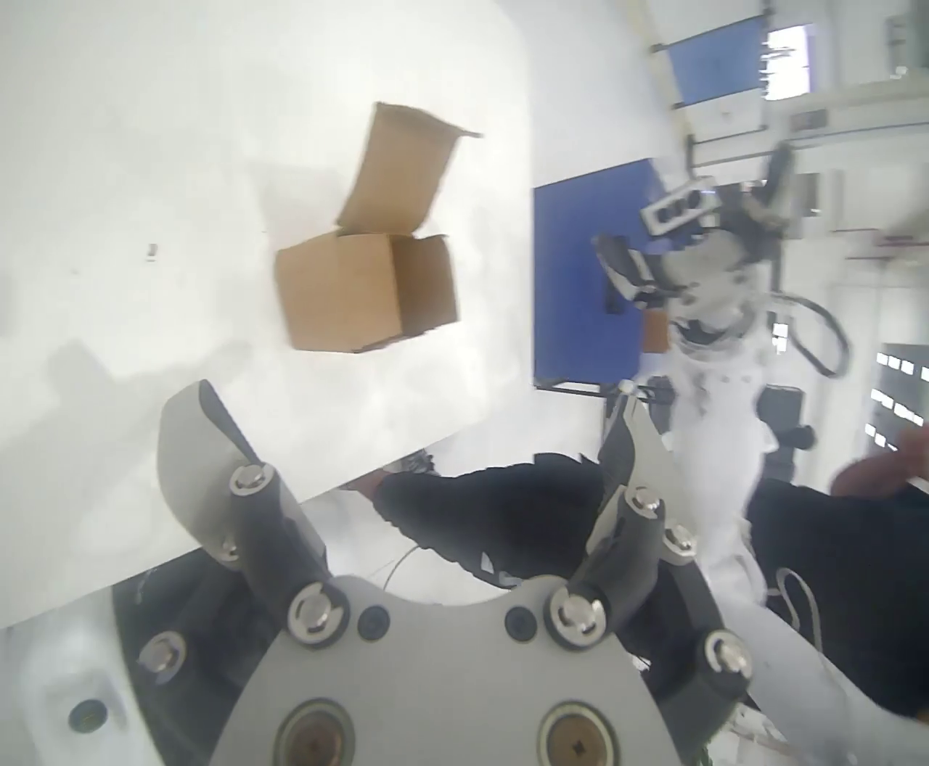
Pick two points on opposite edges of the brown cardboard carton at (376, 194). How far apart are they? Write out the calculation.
Physical size ≈ 14.3 cm
Edges: (359, 350), (387, 104)
Apparent size = √((387 - 359)² + (350 - 104)²) = 248 px
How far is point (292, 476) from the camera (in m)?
0.30
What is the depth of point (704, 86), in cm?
373.2
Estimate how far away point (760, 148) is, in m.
4.36
